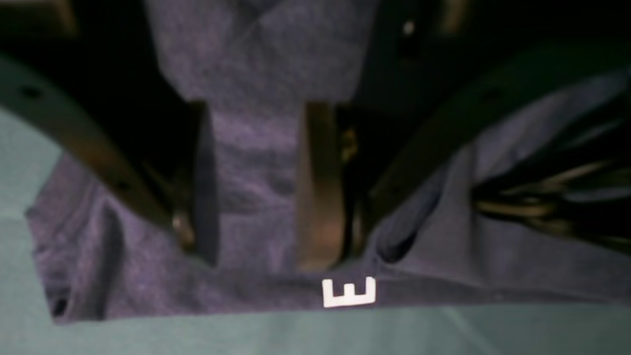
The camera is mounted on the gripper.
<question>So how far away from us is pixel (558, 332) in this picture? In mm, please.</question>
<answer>Its depth is about 361 mm.</answer>
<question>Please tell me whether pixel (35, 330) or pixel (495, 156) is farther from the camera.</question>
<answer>Pixel (495, 156) is farther.</answer>
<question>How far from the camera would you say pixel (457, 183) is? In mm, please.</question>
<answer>Somewhere near 279 mm.</answer>
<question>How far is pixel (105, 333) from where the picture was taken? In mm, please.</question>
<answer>It's about 234 mm away.</answer>
